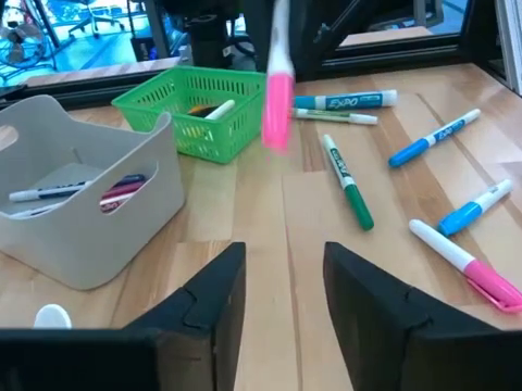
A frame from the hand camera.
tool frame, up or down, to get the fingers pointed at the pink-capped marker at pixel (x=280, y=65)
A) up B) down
A
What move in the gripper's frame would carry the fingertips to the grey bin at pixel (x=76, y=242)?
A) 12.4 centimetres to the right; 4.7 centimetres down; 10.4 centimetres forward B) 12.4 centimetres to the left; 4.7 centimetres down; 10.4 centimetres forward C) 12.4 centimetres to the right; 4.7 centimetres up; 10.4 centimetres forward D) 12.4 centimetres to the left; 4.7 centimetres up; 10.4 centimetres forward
B
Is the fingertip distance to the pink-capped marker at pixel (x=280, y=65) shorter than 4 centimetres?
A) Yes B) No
B
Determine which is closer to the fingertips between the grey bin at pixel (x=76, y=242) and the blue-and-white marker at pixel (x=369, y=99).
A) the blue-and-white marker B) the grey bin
B
